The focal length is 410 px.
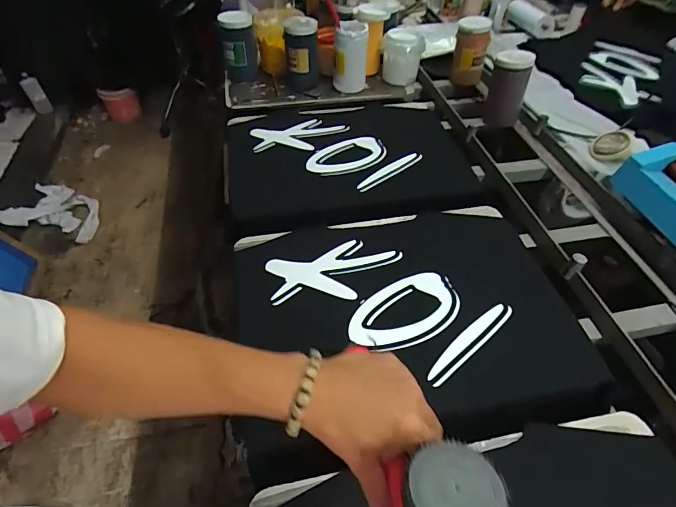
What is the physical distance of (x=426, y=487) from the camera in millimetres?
268

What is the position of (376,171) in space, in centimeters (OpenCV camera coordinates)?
(8.9, -18.9, 94.1)

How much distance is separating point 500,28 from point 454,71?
0.432 m

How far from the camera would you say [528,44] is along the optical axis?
1.342m

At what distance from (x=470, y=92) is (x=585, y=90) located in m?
0.303

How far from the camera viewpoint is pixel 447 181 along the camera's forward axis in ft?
3.138

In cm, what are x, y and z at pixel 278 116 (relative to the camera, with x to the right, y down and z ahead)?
(-16.7, -38.6, 114.8)

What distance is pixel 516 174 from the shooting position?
0.976 metres

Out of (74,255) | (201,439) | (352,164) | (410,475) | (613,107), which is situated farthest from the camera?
(74,255)

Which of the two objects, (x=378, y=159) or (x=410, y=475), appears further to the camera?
(x=378, y=159)

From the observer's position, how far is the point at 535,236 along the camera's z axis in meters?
0.835

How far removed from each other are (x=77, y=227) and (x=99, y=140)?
88.4cm

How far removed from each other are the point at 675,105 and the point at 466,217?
0.657 metres

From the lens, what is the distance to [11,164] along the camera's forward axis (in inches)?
84.70

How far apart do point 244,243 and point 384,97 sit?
61.7 centimetres

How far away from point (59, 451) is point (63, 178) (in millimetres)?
1427

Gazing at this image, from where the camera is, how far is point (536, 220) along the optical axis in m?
0.860

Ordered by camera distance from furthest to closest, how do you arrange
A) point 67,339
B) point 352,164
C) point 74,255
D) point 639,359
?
1. point 74,255
2. point 352,164
3. point 639,359
4. point 67,339

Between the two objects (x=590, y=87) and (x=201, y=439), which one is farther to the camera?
(x=201, y=439)

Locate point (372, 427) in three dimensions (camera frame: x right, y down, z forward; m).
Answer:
(0.026, 0.132, 0.309)

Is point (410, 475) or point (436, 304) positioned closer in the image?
point (410, 475)

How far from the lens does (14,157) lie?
2.202 meters

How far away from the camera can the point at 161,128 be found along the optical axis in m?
2.423
